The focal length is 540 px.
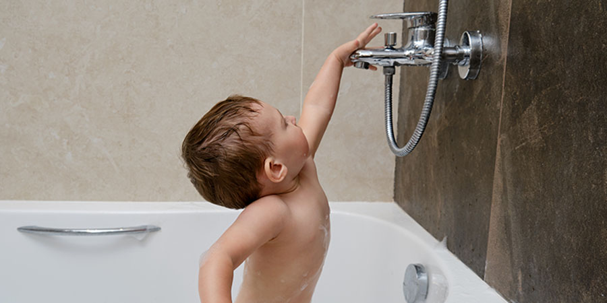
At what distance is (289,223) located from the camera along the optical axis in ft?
2.92

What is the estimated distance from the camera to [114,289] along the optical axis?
4.36ft

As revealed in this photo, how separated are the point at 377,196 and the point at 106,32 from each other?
2.72ft

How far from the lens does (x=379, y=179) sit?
1467 millimetres

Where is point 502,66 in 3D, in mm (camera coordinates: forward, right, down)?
(859, 318, -137)

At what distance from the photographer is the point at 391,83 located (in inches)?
42.8

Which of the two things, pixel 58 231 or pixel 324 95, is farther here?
pixel 58 231

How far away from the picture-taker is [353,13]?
137 cm

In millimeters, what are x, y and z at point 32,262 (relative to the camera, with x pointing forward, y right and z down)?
(1312, -664, 271)

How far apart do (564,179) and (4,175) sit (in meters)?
1.34

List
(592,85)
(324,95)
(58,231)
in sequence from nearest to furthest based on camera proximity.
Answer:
(592,85), (324,95), (58,231)

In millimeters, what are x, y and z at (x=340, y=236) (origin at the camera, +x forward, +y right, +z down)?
(1358, 93, 214)

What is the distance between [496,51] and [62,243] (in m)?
1.08

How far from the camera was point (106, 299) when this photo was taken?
133cm

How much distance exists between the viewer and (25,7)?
1.34 meters

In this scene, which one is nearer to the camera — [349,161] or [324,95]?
[324,95]

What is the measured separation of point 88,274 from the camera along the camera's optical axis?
4.35 feet

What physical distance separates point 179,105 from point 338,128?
42cm

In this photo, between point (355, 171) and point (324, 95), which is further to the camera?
point (355, 171)

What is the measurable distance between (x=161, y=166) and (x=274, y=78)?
1.25 ft

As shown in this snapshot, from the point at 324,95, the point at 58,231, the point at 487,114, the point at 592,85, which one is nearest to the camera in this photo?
the point at 592,85

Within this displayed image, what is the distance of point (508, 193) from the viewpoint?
2.74ft

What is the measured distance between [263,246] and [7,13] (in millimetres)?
938
